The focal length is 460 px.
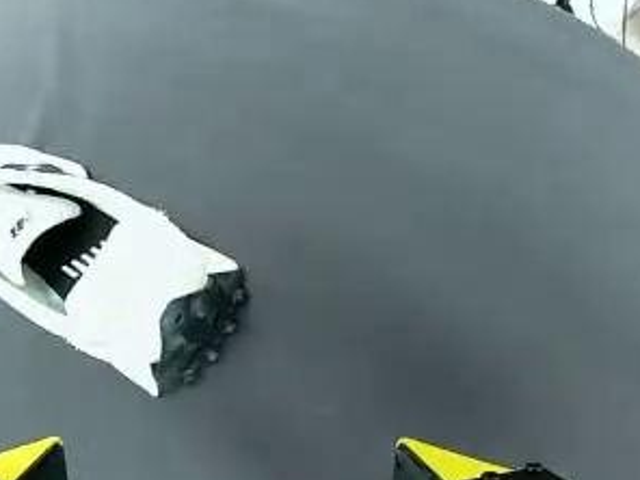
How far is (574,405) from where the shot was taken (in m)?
0.226

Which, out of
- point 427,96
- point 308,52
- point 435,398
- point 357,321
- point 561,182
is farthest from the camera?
point 308,52

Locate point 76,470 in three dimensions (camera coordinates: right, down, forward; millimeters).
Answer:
(-149, 146, 232)

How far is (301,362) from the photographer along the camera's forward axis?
0.250 metres

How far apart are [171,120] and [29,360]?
0.206 metres

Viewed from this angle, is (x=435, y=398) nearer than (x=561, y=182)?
Yes

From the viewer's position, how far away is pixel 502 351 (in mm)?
242

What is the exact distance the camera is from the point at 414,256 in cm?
26.7

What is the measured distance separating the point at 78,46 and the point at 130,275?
0.322 meters

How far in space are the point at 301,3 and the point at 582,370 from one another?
0.346m

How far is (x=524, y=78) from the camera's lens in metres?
0.310

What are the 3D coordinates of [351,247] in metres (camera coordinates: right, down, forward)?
(0.019, 0.004, 0.273)

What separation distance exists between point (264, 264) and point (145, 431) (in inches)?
4.91

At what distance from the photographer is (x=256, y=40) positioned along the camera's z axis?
1.133 feet

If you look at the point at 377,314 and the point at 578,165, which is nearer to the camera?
the point at 377,314

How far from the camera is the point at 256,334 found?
258mm

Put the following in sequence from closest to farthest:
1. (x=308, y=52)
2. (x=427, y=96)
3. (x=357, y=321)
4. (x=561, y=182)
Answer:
(x=357, y=321) < (x=561, y=182) < (x=427, y=96) < (x=308, y=52)

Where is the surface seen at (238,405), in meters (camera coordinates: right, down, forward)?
(-0.044, 0.093, 0.243)

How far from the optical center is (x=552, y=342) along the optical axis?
0.241m

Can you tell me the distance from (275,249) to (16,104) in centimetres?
31.1

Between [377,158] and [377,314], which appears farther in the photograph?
[377,158]

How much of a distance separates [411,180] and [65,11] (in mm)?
415

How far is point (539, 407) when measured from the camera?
228mm
